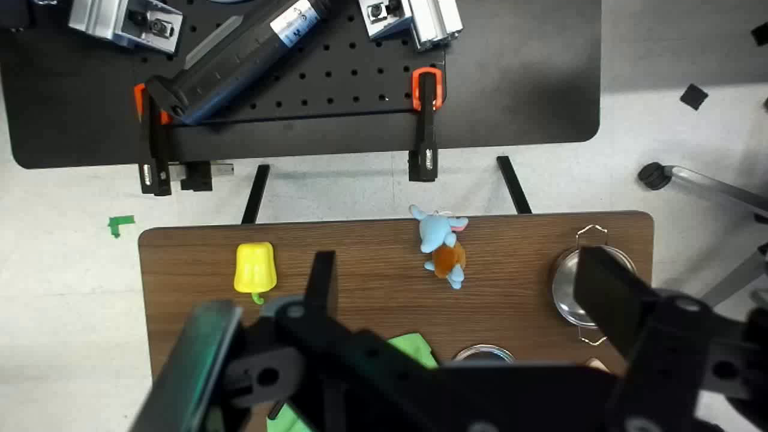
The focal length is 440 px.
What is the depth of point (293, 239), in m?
0.55
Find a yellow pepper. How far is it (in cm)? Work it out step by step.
Pixel: (255, 268)
Edge pixels: (234, 273), (276, 273)
Size in pixels = 276 − 234 = 42 px
Real size ≈ 4.9 cm
Depth = focal length × real size / size in pixels = 440 × 4.9 / 42 = 51.3 cm
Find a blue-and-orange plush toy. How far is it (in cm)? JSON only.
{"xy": [441, 239], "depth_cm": 52.1}
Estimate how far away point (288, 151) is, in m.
0.48
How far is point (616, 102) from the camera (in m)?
1.29
